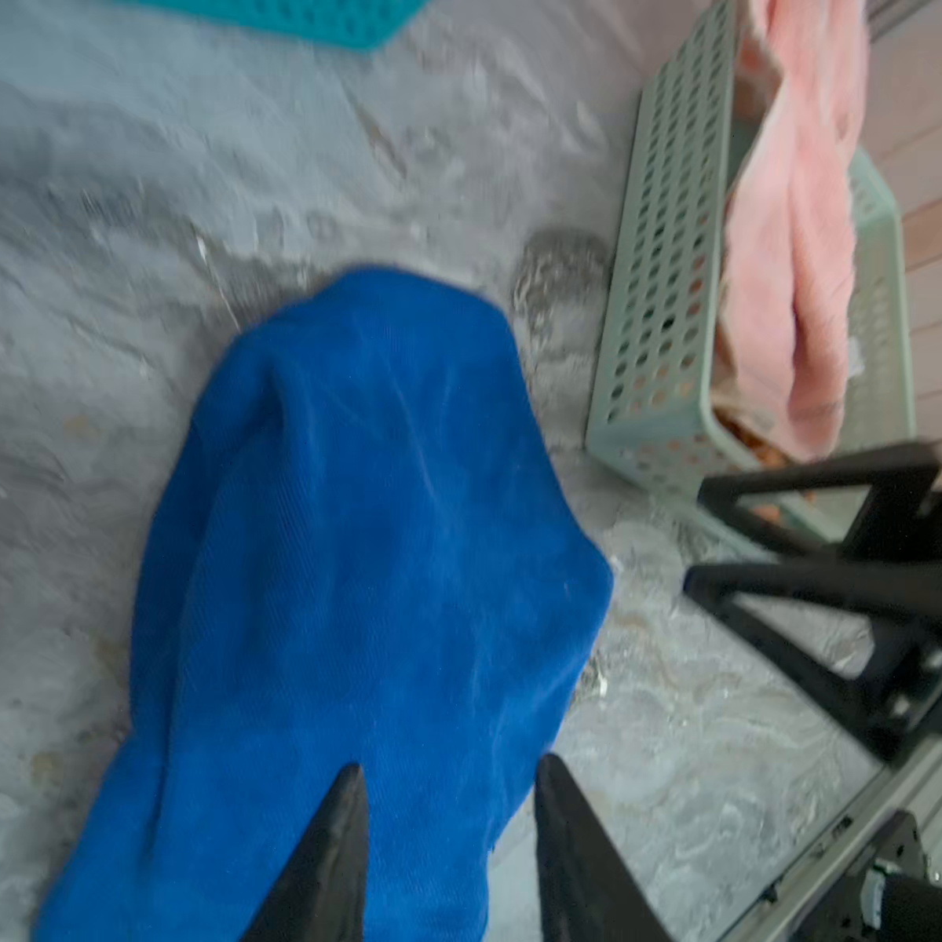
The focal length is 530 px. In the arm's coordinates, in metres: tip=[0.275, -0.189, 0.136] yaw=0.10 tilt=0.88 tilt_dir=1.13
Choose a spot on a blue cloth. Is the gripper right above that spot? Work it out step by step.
Blue cloth: at (374, 593)
Spot straight below the gripper: (302, 724)
Error right in the image ~ 0.020 m
Error up in the image ~ 0.037 m
Image right, in the arm's axes = (cos(yaw), sin(yaw)) = (cos(0.10), sin(0.10)) = (0.995, 0.100)
Image up, in the arm's axes = (-sin(yaw), cos(yaw)) = (-0.100, 0.995)
Move = error right * image right + error up * image up = 0.020 * (0.995, 0.100) + 0.037 * (-0.100, 0.995) = (0.016, 0.039) m
Goal = tip + move = (0.275, -0.189) + (0.016, 0.039) = (0.291, -0.150) m
Length of the move = sqrt(0.016**2 + 0.039**2) = 0.042 m
Lined up (within 0.02 m)? 0.042 >= 0.02, so no
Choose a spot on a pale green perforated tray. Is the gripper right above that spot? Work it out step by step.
Pale green perforated tray: at (656, 436)
Spot straight below the gripper: (302, 724)
Error right in the image ~ 0.174 m
Error up in the image ~ 0.116 m
Image right, in the arm's axes = (cos(yaw), sin(yaw)) = (cos(0.10), sin(0.10)) = (0.995, 0.100)
Image up, in the arm's axes = (-sin(yaw), cos(yaw)) = (-0.100, 0.995)
Move = error right * image right + error up * image up = 0.174 * (0.995, 0.100) + 0.116 * (-0.100, 0.995) = (0.162, 0.133) m
Goal = tip + move = (0.275, -0.189) + (0.162, 0.133) = (0.437, -0.056) m
Length of the move = sqrt(0.162**2 + 0.133**2) = 0.210 m
Lined up (within 0.02 m)? 0.210 >= 0.02, so no
